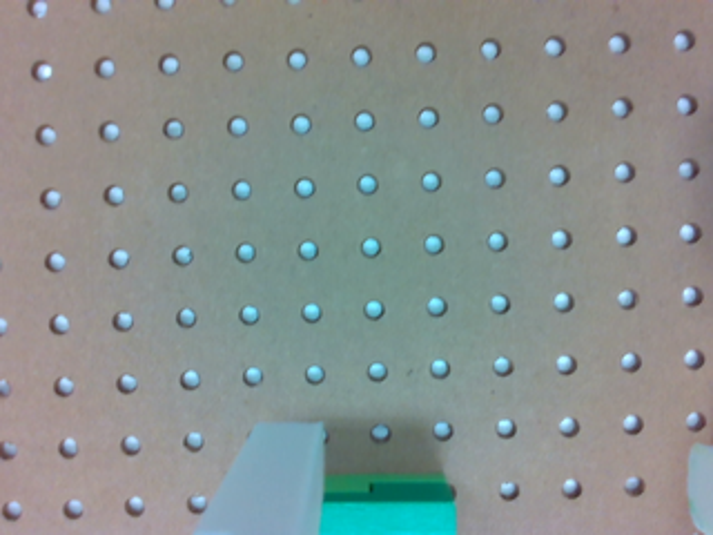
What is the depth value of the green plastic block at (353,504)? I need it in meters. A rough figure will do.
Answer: 0.24m.
